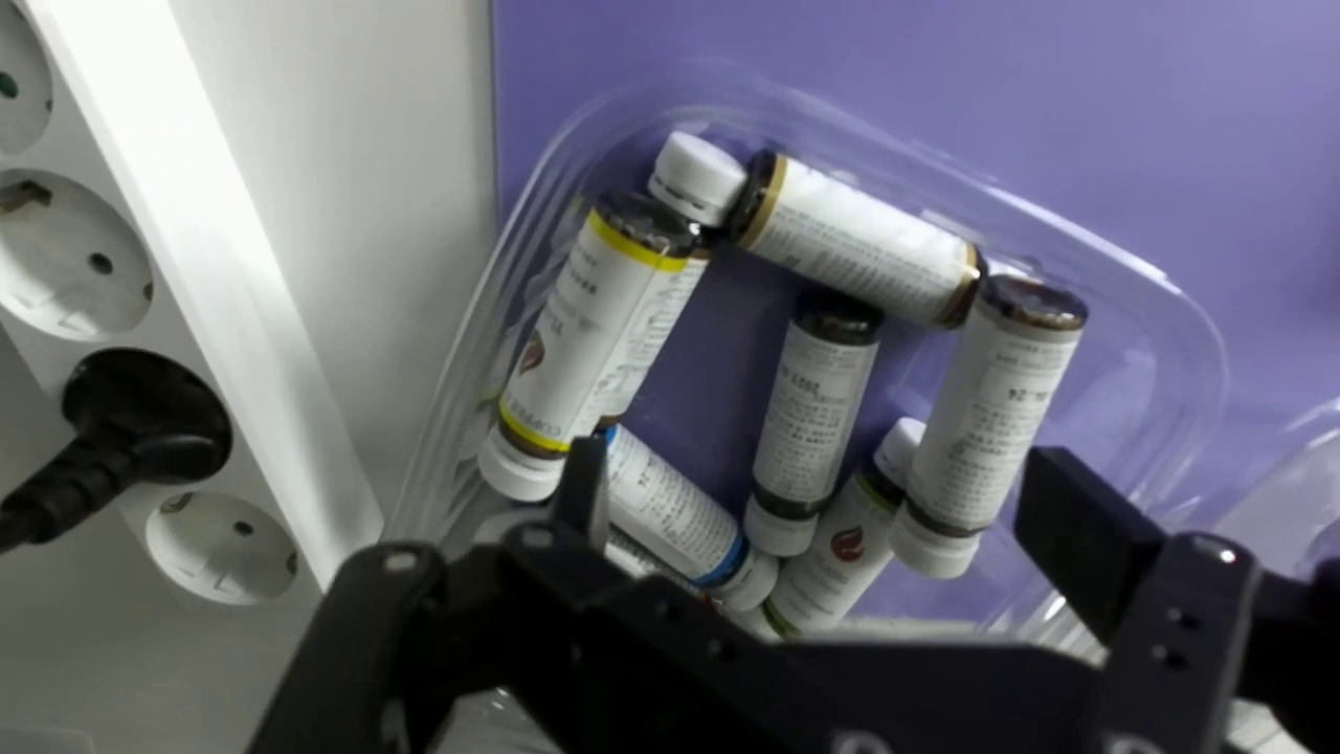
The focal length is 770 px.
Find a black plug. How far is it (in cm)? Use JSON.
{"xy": [146, 413], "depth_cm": 18.0}
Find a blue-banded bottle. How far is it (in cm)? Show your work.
Location: (676, 509)
Endpoints: (654, 553), (704, 492)
Size in the image = √((704 - 654)² + (553 - 492)²) = 79 px
Real size ≈ 2.4 cm
Distance = focal length × real size / size in the image = 770 × 2.4 / 79 = 23.4 cm
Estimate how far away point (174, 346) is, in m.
0.180
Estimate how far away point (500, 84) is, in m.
0.188
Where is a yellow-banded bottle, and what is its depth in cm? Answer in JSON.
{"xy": [597, 336], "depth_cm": 16.9}
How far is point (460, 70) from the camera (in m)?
0.188
